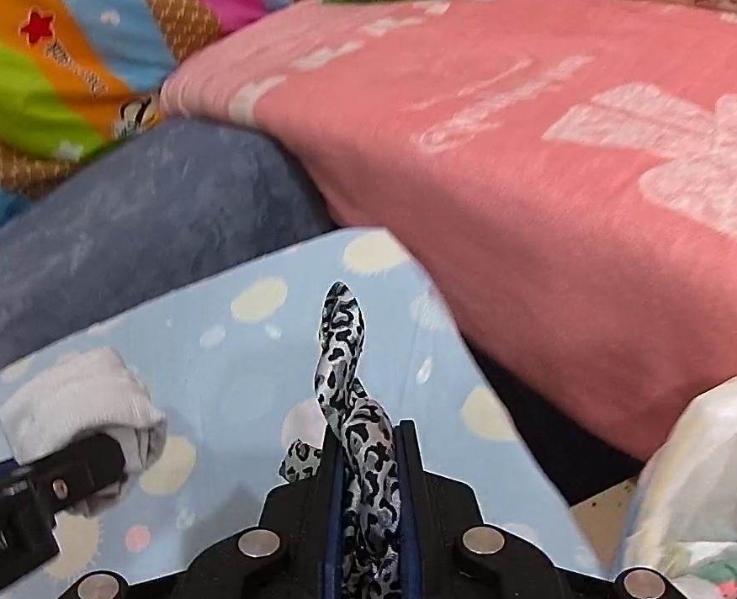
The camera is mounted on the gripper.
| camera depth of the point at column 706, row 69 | 48.7 centimeters |
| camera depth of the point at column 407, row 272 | 41.7 centimeters |
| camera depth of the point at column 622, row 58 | 54.4 centimeters |
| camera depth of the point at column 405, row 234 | 55.8 centimeters |
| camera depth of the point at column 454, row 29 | 73.5 centimeters |
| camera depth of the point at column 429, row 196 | 48.2 centimeters |
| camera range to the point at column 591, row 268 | 36.4 centimeters |
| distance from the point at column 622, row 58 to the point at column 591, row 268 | 36.3 centimeters |
